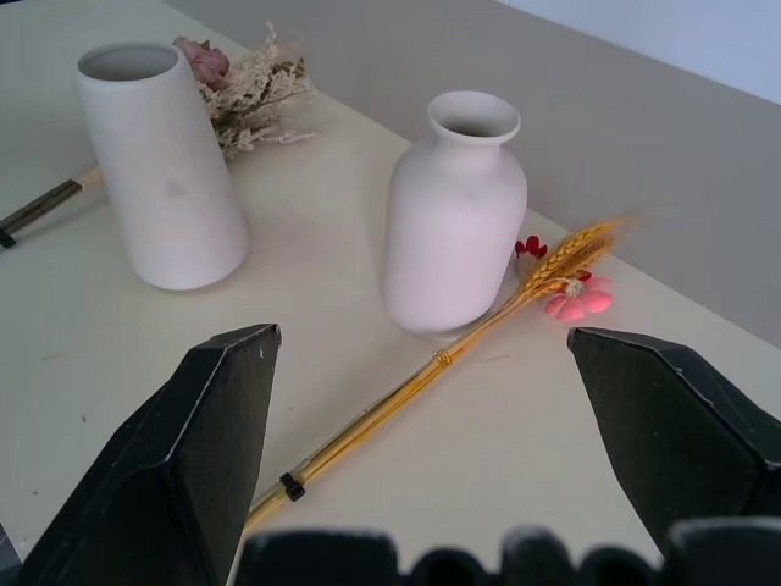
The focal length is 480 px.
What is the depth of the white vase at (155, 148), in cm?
27.9
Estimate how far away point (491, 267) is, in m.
0.276
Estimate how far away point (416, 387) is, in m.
0.289
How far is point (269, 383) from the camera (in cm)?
9.8
